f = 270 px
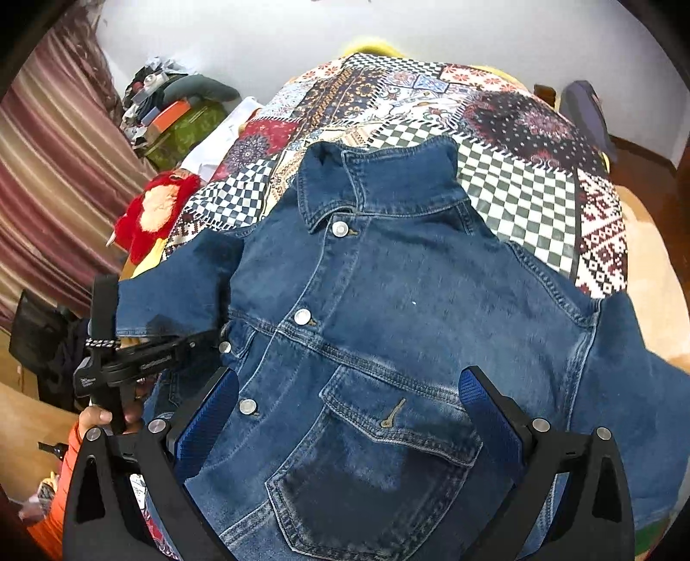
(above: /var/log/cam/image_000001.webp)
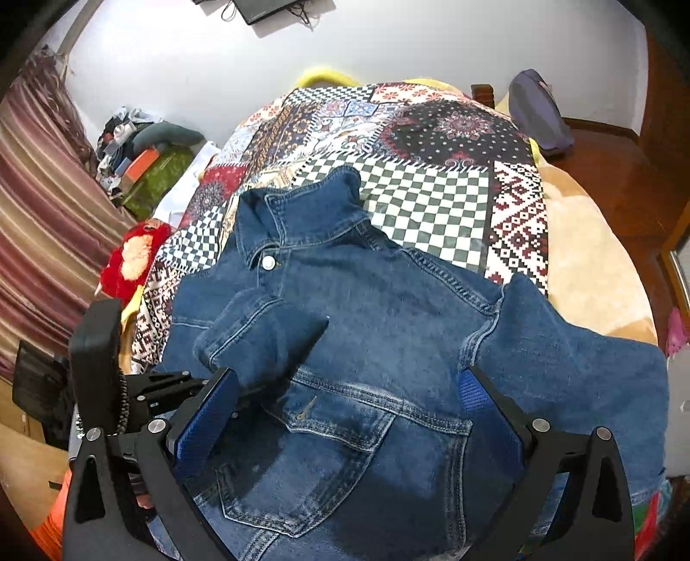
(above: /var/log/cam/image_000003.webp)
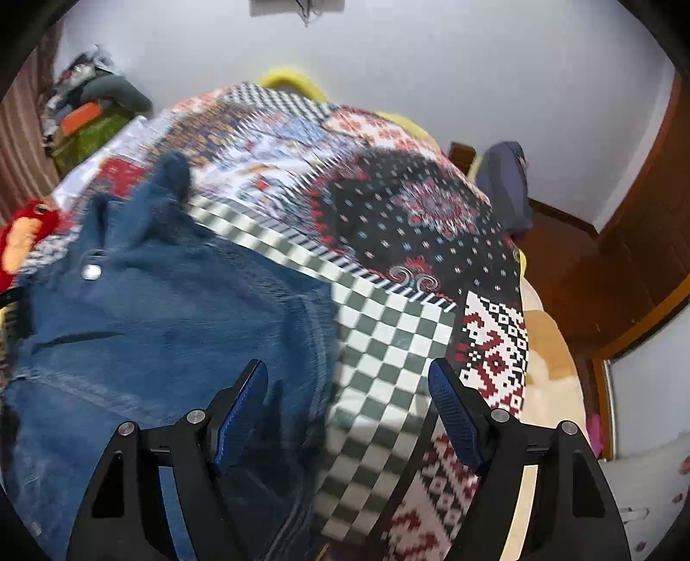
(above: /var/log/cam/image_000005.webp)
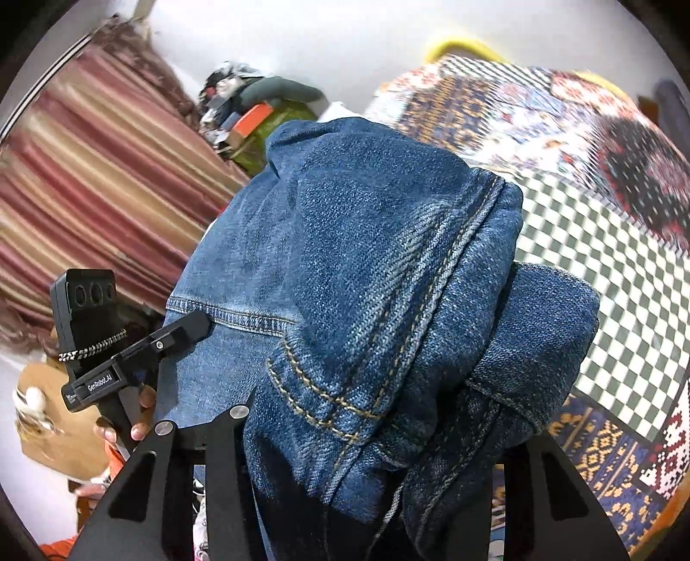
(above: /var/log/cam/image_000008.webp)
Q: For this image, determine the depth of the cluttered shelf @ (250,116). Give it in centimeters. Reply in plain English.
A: That's 113.7 cm.
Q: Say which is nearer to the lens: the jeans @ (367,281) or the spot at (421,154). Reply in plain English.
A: That would be the jeans @ (367,281).
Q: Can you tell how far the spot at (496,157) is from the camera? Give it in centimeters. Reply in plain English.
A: 27.1 cm or so.
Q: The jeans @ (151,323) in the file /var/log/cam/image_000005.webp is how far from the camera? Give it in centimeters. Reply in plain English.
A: That's 13.6 cm.
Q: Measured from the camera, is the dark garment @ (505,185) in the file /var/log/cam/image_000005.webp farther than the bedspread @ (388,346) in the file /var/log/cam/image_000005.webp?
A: yep
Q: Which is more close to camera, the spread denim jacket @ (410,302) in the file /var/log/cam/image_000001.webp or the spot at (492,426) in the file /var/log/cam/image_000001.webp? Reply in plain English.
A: Should be the spot at (492,426) in the file /var/log/cam/image_000001.webp.
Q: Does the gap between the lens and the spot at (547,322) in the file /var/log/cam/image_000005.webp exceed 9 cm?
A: yep
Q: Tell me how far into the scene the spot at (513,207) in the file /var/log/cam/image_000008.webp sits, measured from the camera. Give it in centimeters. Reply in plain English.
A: Estimated at 7.3 cm.
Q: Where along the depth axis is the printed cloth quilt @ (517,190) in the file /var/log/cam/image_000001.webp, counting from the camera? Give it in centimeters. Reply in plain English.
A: The printed cloth quilt @ (517,190) in the file /var/log/cam/image_000001.webp sits about 24.3 cm away.
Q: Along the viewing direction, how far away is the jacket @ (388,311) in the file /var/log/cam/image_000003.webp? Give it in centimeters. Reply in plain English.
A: Maybe 25.1 cm.
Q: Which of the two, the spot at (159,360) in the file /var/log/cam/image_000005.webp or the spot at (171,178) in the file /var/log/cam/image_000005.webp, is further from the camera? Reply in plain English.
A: The spot at (171,178) in the file /var/log/cam/image_000005.webp.
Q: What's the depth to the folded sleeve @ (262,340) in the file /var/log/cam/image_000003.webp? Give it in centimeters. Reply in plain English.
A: Estimated at 24.0 cm.
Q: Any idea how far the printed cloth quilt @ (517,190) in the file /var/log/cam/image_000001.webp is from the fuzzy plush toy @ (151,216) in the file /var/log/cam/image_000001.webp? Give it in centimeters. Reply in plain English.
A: Just about 75.4 cm.
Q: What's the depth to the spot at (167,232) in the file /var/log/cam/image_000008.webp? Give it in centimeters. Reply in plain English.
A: It's roughly 133.8 cm from the lens.
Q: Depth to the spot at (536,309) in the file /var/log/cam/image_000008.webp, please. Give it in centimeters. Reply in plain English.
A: The spot at (536,309) in the file /var/log/cam/image_000008.webp sits about 6.2 cm away.
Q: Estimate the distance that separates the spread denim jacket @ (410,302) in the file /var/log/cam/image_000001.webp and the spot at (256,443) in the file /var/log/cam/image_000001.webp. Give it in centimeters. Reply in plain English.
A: That's roughly 18.0 cm.
